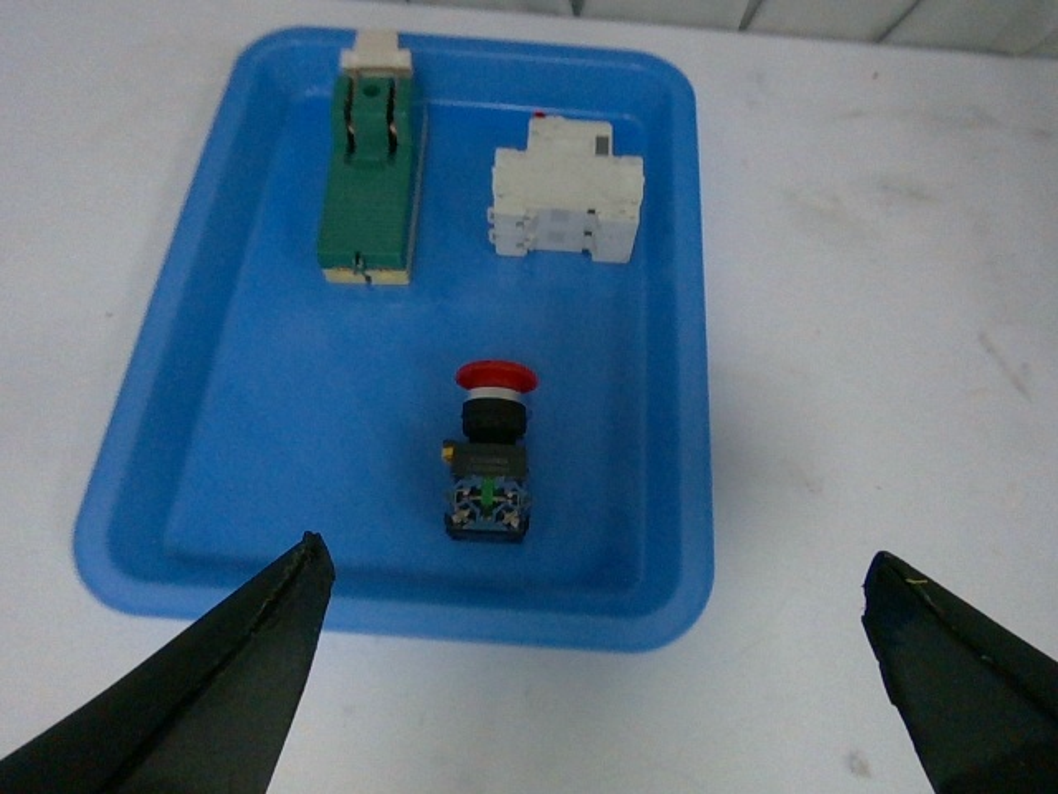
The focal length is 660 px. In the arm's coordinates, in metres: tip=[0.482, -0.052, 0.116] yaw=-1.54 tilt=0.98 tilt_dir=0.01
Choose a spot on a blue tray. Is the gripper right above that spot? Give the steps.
Blue tray: at (288, 406)
Spot straight below the gripper: (526, 664)
Offset right in the picture ≈ -0.118 m
Offset up in the picture ≈ 0.116 m
Picture right, in the arm's axes = (cos(yaw), sin(yaw)) = (cos(-1.54), sin(-1.54)) = (0.031, -1.000)
Picture up, in the arm's axes = (-sin(yaw), cos(yaw)) = (1.000, 0.031)
Move = offset right × picture right + offset up × picture up = -0.118 × (0.031, -1.000) + 0.116 × (1.000, 0.031) = (0.112, 0.122) m
Target = tip + move = (0.482, -0.052) + (0.112, 0.122) = (0.594, 0.070) m
Length of the move = √(0.112² + 0.122²) = 0.166 m
Lined up (within 0.02 m)? 0.166 ≥ 0.02, so no
